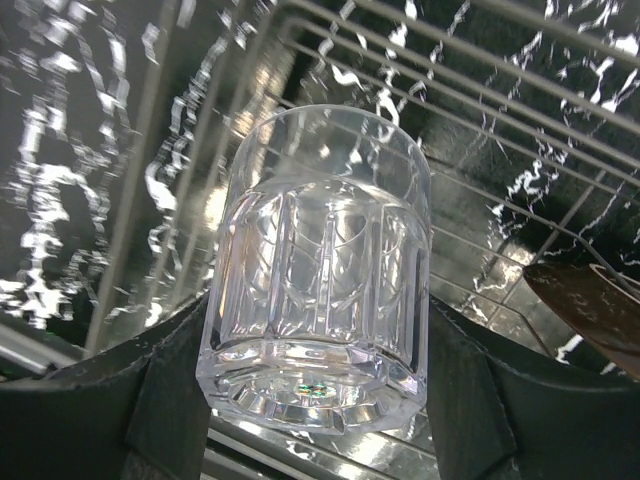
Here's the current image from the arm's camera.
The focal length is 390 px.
Query: Of point (450, 458) and point (21, 87), which one is farther from the camera?
Result: point (21, 87)
Query: How far is point (165, 443) from me, looking through this camera (centimeters)? Number only.
Result: 8.0
Query: distance camera point (390, 59)
Measure in centimeters. Number only.
Result: 22.9
Query: I want to know how far point (522, 235) is from the camera. Measure in centimeters. Number only.
Result: 25.8
Query: Compute the depth of point (217, 143) in camera coordinates. Measure in centimeters. Number only.
Result: 26.1
